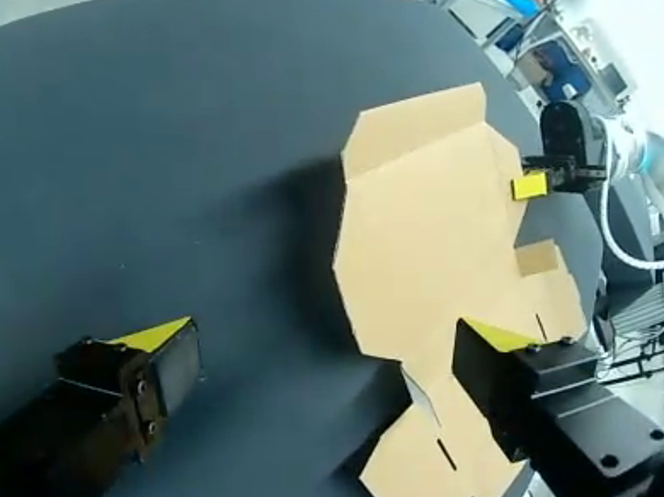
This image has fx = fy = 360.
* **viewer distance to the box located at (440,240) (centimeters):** 28
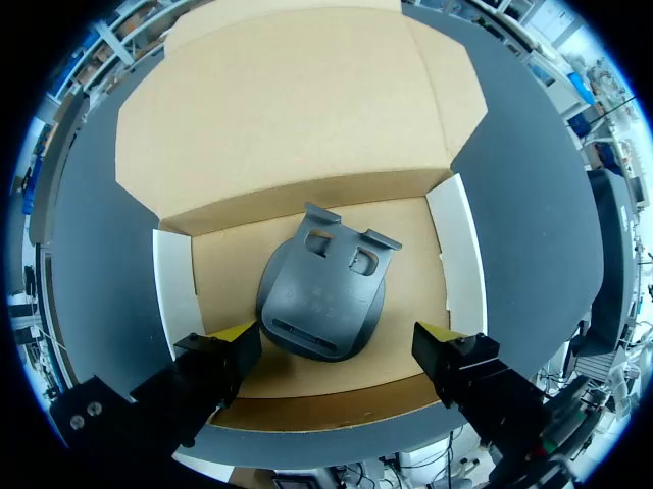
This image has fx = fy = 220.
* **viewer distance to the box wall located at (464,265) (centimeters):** 13
